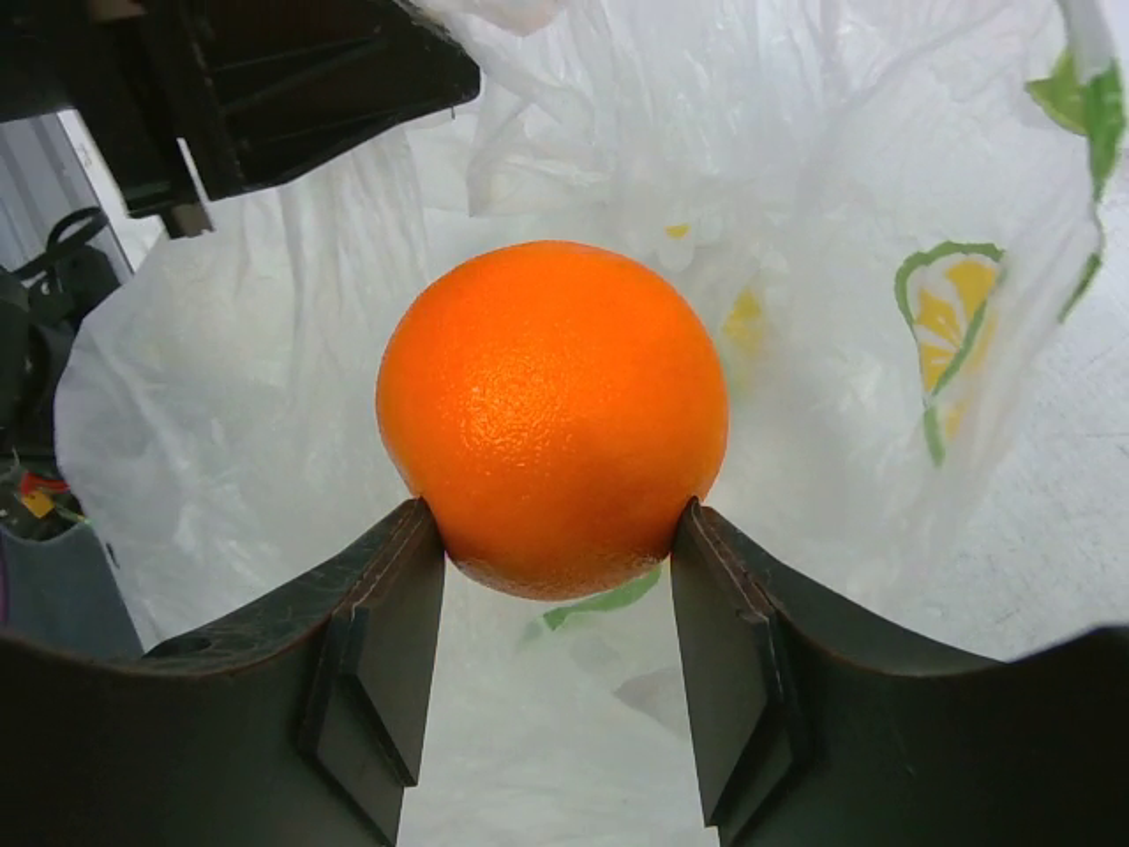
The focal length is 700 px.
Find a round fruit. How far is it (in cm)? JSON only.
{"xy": [551, 415], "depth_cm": 12.9}
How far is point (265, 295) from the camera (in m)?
0.39
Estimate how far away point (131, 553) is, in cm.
37.9
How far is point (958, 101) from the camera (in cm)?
30.7
